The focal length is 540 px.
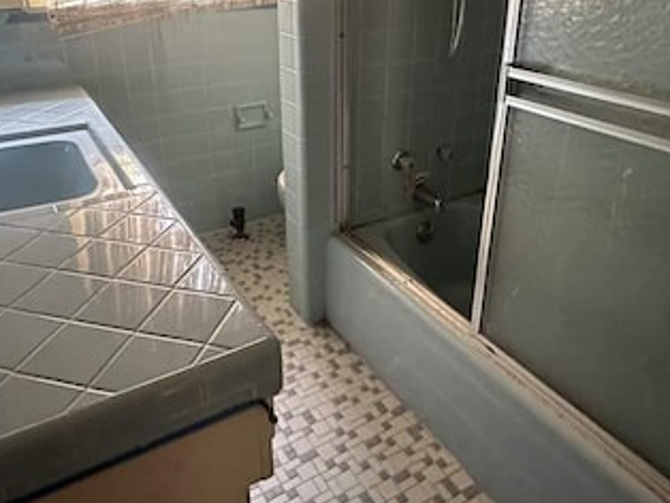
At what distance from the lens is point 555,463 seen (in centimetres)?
126

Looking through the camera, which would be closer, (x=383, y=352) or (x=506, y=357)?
(x=506, y=357)

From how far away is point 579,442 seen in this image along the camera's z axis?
1.20 meters

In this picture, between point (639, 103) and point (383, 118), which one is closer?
point (639, 103)

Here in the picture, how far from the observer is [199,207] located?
2577mm

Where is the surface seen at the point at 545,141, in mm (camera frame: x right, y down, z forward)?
(435, -235, 1095)

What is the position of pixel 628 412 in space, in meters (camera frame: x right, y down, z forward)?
(0.59, 0.31, 1.15)

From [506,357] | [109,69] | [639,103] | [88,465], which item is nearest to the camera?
[88,465]

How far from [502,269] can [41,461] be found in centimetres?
101

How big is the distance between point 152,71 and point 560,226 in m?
1.74

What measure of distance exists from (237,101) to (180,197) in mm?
527

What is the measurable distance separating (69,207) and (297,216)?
86 centimetres

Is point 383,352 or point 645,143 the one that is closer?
point 645,143

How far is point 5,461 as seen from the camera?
66cm

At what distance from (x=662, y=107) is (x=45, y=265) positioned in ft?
3.53

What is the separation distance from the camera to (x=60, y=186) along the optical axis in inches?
62.4

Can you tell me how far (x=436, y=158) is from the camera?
203 cm

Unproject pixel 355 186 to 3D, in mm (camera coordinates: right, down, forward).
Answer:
(70, -242, 1873)

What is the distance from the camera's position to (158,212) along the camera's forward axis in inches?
44.0

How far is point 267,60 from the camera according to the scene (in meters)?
2.33

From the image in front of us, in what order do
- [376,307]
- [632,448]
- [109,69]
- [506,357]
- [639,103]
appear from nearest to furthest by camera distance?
[639,103] < [632,448] < [506,357] < [376,307] < [109,69]

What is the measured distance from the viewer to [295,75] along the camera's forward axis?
5.23 feet

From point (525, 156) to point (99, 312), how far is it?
34.9 inches
